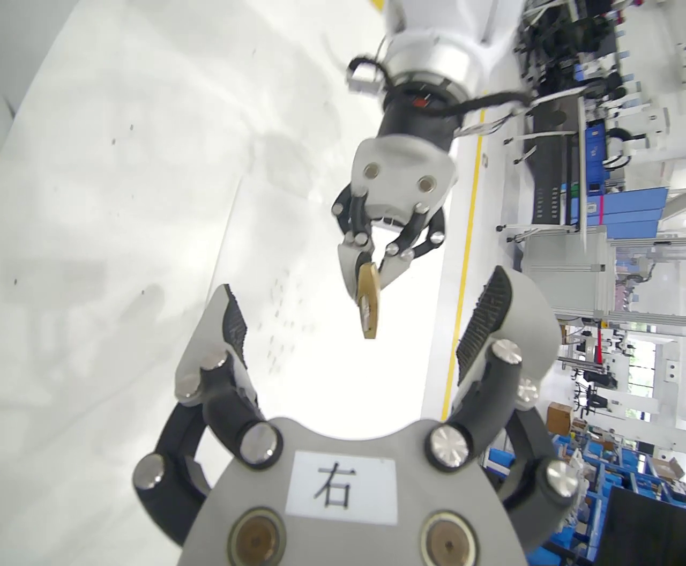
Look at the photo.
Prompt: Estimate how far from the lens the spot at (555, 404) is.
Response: 433.1 cm

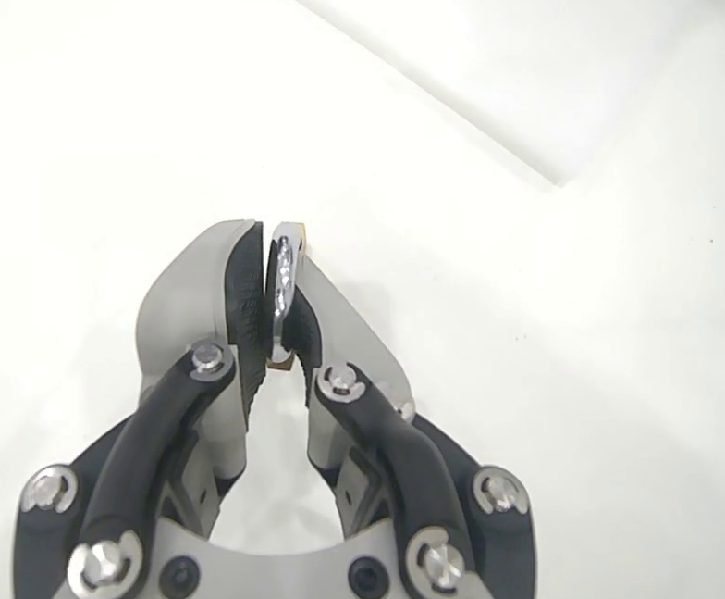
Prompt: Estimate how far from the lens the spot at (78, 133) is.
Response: 14.3 cm

